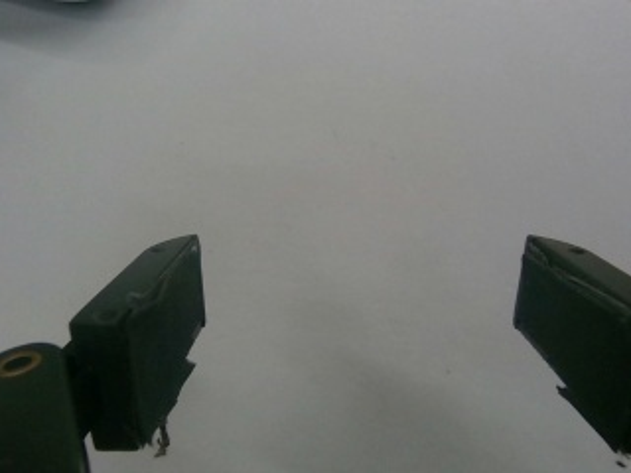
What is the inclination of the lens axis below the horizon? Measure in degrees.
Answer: 55
